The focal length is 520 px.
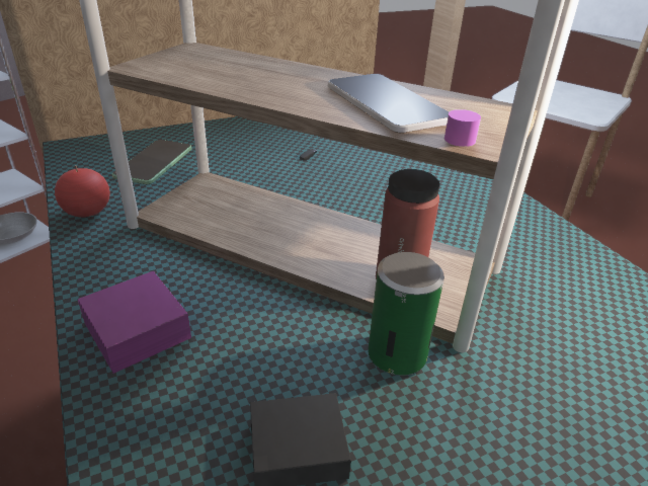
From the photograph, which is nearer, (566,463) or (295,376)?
(566,463)

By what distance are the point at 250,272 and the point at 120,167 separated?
232 millimetres

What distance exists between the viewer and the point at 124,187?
0.736 m

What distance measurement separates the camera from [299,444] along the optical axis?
45.8 centimetres

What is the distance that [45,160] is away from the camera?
94.6 cm

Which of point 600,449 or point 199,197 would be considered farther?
point 199,197

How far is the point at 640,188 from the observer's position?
2460mm

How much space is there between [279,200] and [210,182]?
5.10 inches

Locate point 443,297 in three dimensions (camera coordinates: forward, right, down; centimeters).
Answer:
(64.5, 14.8, 6.7)

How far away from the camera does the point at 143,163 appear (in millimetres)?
932

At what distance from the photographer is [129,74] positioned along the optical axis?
63.9cm

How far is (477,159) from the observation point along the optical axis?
481mm

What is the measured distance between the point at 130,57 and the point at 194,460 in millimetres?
852

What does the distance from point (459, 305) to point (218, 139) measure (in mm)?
627

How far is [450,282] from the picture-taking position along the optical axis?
668 mm

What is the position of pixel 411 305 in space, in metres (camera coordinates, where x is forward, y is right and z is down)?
(0.501, 0.084, 0.060)

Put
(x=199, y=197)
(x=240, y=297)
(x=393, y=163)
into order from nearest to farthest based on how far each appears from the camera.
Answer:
1. (x=240, y=297)
2. (x=199, y=197)
3. (x=393, y=163)

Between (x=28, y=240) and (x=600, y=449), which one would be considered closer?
(x=600, y=449)

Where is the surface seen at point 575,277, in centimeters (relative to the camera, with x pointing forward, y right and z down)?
(71.6, 34.4, 4.8)

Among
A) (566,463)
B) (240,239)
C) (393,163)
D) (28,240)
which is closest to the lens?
(566,463)

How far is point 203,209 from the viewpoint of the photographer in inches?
31.27

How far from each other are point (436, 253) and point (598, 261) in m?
0.240

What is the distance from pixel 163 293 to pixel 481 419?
0.370 meters
